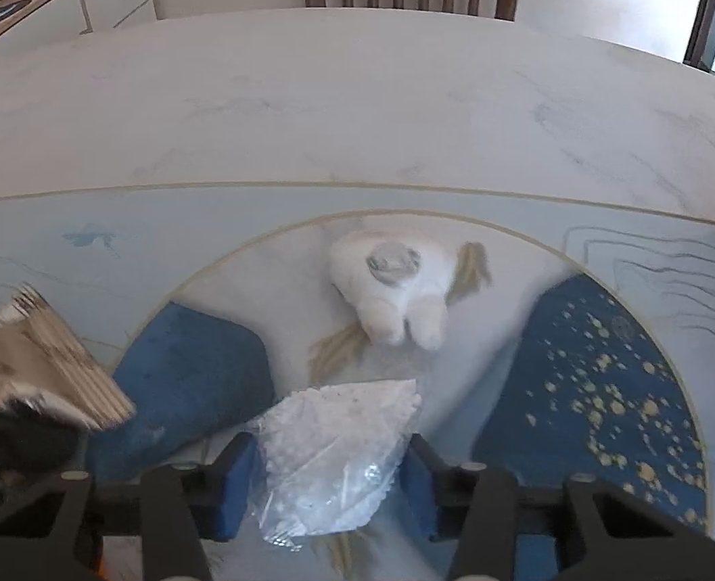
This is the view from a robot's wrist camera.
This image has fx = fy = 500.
**Less than 0.4 m from the camera: is that where point column 425, row 374 is? (Y/N)**
Y

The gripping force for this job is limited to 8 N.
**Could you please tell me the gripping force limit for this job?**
The gripping force limit is 8 N.

**Estimate the distance between the camera and point column 346, row 310. [m] Reply in plain English.**
Close to 0.199 m.

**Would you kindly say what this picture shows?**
It shows a close view of a robotic gripper working at a decorated table, with a few small items in front of it.

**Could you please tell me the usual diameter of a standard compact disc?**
A standard compact disc is 12 centimetres in diameter.

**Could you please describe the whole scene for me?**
A two-fingered gripper with blue pads is at a pale, marble-look surface decorated with blue shapes, gold lines and speckles. Between its fingers is a clear plastic packet of white material, with a small fluffy white item lying beyond it. A brown and cream packet is partly in view at the left.

**Depth to the white plush toy near column 396, row 287, please. [m] Reply in plain English.**
Close to 0.180 m.

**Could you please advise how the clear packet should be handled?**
Gently, to avoid tearing the plastic.

**point column 426, row 276 or point column 271, row 501 nearer to camera
Reply in plain English.**
The closer one is point column 271, row 501.

